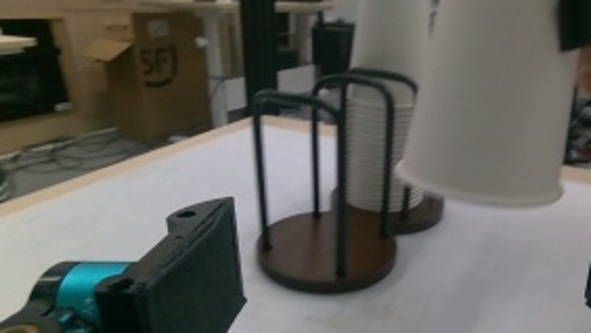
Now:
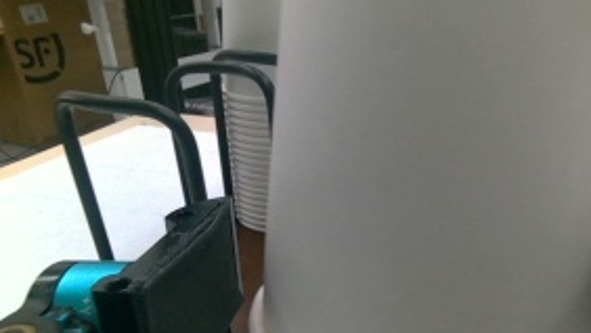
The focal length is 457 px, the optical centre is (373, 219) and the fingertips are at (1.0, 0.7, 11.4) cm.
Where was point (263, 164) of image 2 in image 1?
[373, 155]
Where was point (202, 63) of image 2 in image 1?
[341, 76]
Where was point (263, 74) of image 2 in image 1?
[385, 86]
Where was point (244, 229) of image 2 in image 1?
[357, 211]
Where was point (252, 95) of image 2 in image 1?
[373, 101]
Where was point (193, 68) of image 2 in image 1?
[333, 80]
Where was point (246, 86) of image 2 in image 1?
[368, 95]
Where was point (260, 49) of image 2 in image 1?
[383, 67]
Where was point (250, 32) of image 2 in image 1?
[376, 53]
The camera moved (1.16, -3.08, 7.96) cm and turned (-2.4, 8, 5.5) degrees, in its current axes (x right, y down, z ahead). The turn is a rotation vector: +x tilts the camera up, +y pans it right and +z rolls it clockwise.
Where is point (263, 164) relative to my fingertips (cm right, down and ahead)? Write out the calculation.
Same point in image 1: (373, 155)
Lens distortion: small
With the camera's turn undone = (373, 155) rotated by (2.4, -8, -5.5) degrees = (301, 138)
Disparity in x = 301 - 263 = 38 px
Pixels from centre = 301 - 373 = -72 px
Depth = (focal length * move right - pixels from centre * move ahead) / disparity = (457 * 1.16 - (-72) * 7.96) / 38 = (530.12 - (-573.12)) / 38 = 1103.24 / 38 = 29.0 cm
Right of the camera = (x - centre x) * depth / focal length = (263 - 373) * 29.0 / 457 = -7.0 cm
Down from the camera = (y - centre y) * depth / focal length = (164 - 219) * 29.0 / 457 = -3.5 cm
From the fingertips = (right, down, depth) - fingertips = (-7.0, -3.5, 29.0) - (1.0, 0.7, 11.4) = (-8.0, -4.2, 17.6) cm
Is that point where the fingertips would close? no
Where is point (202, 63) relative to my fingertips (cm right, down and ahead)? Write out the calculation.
Same point in image 1: (341, 76)
Lens distortion: small
With the camera's turn undone = (341, 76) rotated by (2.4, -8, -5.5) degrees = (260, 58)
Disparity in x = 260 - 202 = 58 px
Pixels from centre = 260 - 373 = -113 px
Depth = (focal length * move right - pixels from centre * move ahead) / disparity = (457 * 1.16 - (-113) * 7.96) / 58 = (530.12 - (-899.48)) / 58 = 1429.6 / 58 = 24.6 cm
Right of the camera = (x - centre x) * depth / focal length = (202 - 373) * 24.6 / 457 = -9.2 cm
Down from the camera = (y - centre y) * depth / focal length = (63 - 219) * 24.6 / 457 = -8.4 cm
From the fingertips = (right, down, depth) - fingertips = (-9.2, -8.4, 24.6) - (1.0, 0.7, 11.4) = (-10.2, -9.1, 13.2) cm
Is that point where the fingertips would close? no
